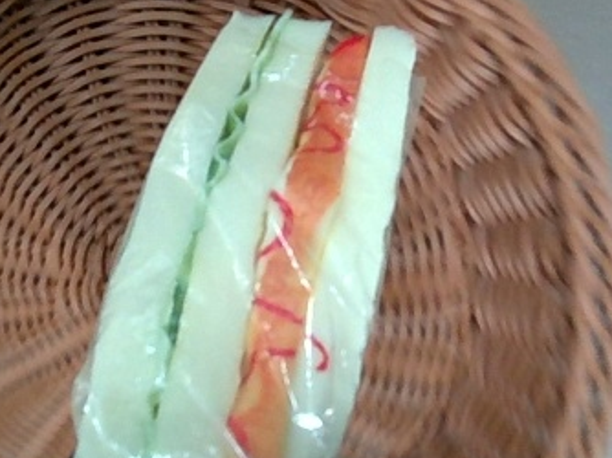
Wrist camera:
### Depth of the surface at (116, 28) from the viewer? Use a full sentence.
The surface at (116, 28) is at a depth of 240 mm.

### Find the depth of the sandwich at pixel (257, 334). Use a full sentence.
Seen from the camera, the sandwich at pixel (257, 334) lies at a depth of 123 mm.

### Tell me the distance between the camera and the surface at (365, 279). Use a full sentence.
The surface at (365, 279) sits 132 mm from the camera.

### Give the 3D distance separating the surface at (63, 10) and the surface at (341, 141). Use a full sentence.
Measured point to point, the surface at (63, 10) and the surface at (341, 141) are 147 mm apart.

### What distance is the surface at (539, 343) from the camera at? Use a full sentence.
The scene depth at the surface at (539, 343) is 218 mm.

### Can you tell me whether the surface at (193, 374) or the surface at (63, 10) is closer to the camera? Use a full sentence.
Looking at the surface at (193, 374) and the surface at (63, 10), the camera sits closer to the surface at (193, 374).

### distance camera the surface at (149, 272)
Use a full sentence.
In camera coordinates, the surface at (149, 272) has a depth of 127 mm.

